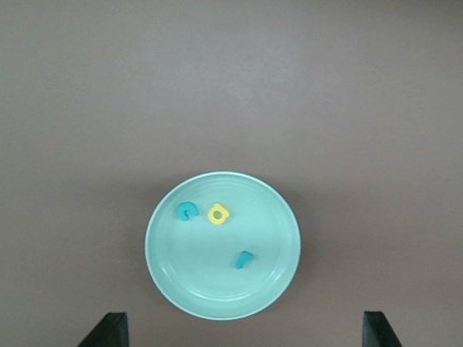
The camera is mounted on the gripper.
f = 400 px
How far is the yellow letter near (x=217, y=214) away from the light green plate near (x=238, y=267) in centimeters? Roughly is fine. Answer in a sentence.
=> A string stretched from the yellow letter near (x=217, y=214) to the light green plate near (x=238, y=267) would measure 8 cm.
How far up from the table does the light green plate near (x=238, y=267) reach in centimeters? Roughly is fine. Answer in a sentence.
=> In this pose, the height of the light green plate near (x=238, y=267) is 2 cm.
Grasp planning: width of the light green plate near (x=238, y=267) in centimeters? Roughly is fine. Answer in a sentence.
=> The light green plate near (x=238, y=267) is roughly 20 cm across.
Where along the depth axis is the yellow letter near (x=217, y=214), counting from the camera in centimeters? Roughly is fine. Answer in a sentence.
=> The scene depth at the yellow letter near (x=217, y=214) is 53 cm.
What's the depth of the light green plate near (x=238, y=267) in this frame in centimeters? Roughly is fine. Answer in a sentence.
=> The light green plate near (x=238, y=267) is at a depth of 53 cm.
